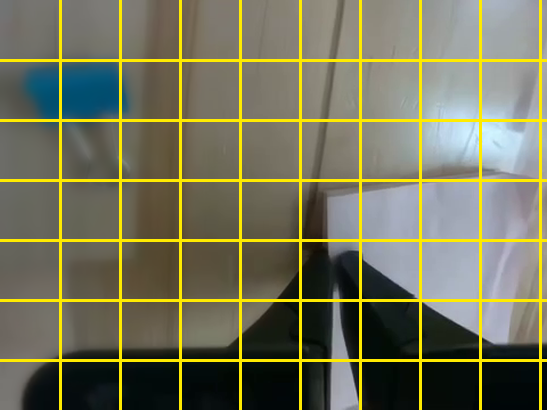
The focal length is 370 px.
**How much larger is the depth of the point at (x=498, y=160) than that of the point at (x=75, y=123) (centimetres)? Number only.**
4.8

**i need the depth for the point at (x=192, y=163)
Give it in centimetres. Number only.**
8.8

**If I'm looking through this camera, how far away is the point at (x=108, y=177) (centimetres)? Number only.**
8.3

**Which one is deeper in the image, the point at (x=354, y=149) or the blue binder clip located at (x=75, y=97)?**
point at (x=354, y=149)

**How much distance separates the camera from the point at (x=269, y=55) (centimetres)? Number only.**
8.7

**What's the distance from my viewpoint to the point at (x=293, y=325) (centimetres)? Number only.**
6.4

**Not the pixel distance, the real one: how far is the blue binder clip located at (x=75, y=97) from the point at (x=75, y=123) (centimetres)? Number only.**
0.6

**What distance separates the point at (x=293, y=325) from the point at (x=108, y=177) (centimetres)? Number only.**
5.0

